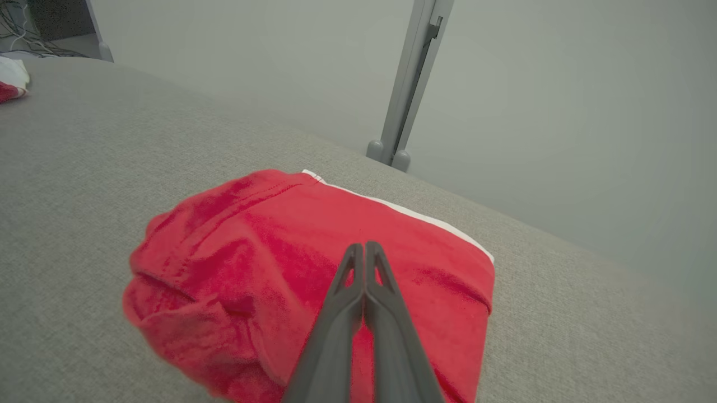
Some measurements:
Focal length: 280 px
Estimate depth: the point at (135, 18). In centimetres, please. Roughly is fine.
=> Roughly 74 centimetres.
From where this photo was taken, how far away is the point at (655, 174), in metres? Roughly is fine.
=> Somewhere near 0.47 metres.
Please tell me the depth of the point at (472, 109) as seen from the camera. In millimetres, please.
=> It's roughly 550 millimetres from the lens.
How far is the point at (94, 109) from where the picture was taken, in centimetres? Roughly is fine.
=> Around 30 centimetres.
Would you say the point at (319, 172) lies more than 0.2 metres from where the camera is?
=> Yep
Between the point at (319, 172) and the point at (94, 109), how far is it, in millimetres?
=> Around 263 millimetres.
